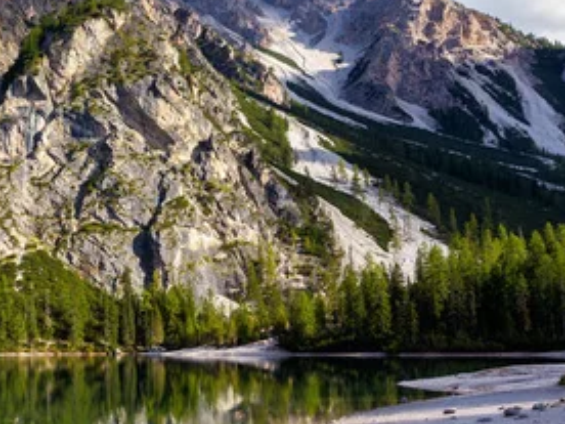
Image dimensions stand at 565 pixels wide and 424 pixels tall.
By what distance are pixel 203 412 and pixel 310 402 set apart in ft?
34.2

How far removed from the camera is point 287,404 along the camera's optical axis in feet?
203

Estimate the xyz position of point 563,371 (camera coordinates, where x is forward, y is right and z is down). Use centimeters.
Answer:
(7708, 2824, 1656)

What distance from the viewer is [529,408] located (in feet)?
156

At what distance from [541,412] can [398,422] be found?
8.43 meters

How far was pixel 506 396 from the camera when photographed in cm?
5751

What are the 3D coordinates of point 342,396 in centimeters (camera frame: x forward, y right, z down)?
(6806, 546, 1780)

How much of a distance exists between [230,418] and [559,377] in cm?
3179

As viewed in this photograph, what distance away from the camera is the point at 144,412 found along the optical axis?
58.4 meters

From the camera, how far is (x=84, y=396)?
7187cm

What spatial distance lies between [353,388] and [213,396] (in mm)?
15391

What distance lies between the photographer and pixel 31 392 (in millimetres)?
74777

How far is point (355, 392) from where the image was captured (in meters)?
72.1

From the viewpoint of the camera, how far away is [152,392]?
254ft

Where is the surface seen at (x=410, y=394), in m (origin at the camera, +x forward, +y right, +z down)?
(68.46, 11.72, 17.41)

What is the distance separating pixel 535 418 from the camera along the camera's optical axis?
42749 millimetres
